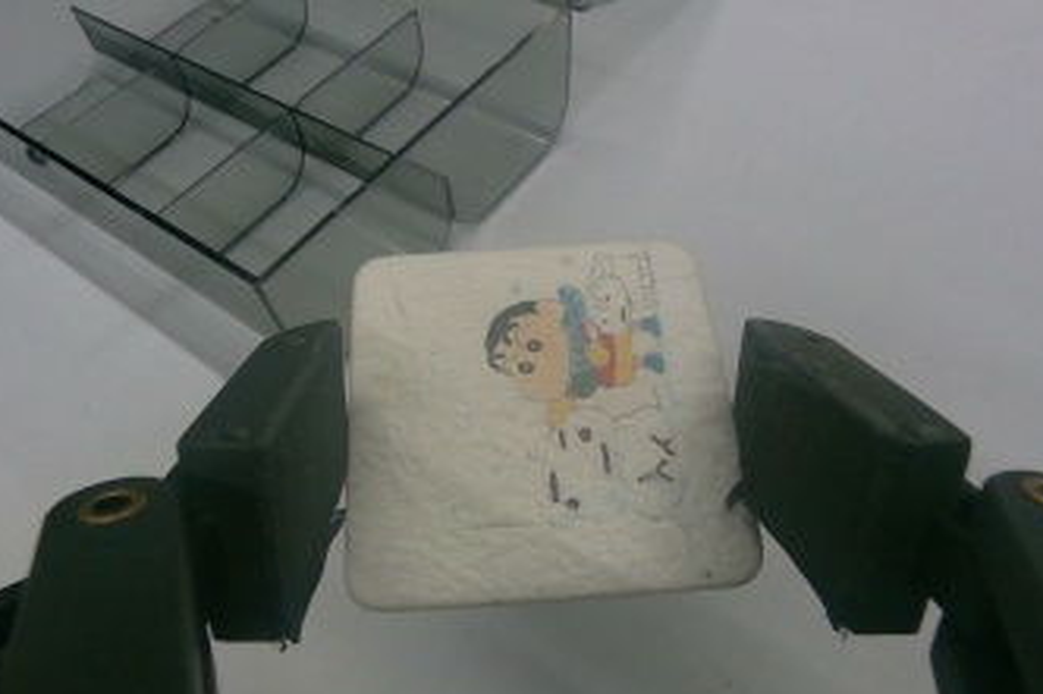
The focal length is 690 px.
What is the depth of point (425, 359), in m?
0.097
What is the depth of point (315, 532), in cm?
8.1
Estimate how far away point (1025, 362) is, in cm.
16.9
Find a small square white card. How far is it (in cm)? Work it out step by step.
Position in the image: (545, 444)
Edge pixels: (351, 435), (730, 411)
Apparent size = √((730 − 351)² + (435 − 411)²) = 380 px
Actual size ≈ 5.2 cm
Distance = focal length × actual size / apparent size = 690 × 5.2 / 380 = 9.4 cm
